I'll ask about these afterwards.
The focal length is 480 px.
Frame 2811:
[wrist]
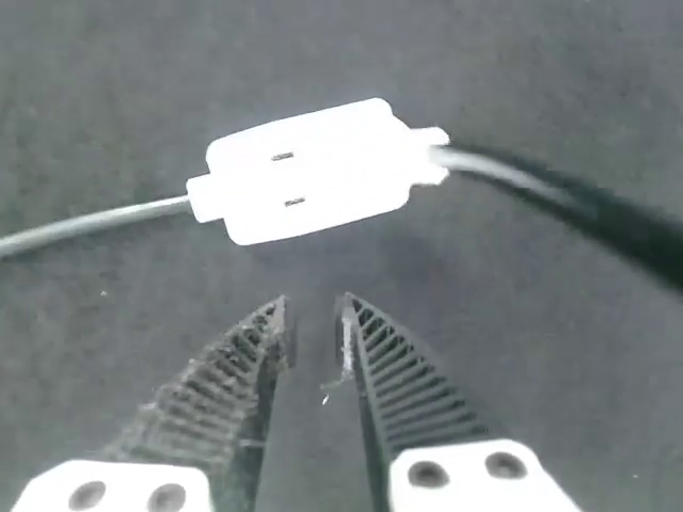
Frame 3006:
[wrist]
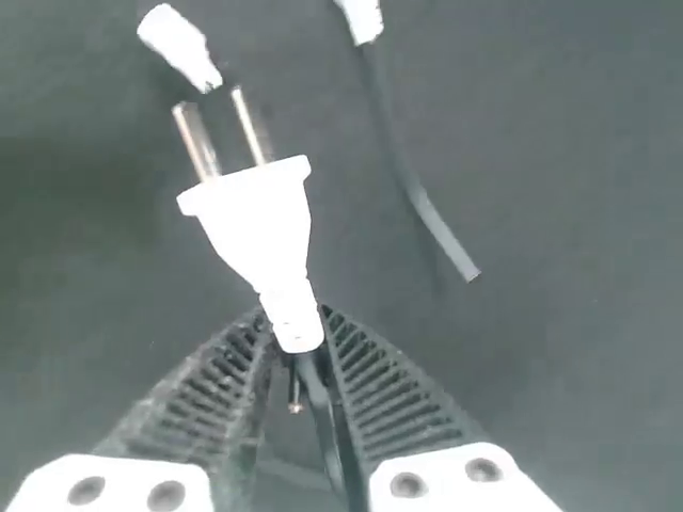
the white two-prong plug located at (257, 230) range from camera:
10.9 cm
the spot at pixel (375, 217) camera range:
24.7 cm
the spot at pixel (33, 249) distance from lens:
21.2 cm
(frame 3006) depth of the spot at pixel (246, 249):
11.1 cm
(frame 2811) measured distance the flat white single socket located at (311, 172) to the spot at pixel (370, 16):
5.6 cm
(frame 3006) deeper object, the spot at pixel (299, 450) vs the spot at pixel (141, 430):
the spot at pixel (299, 450)
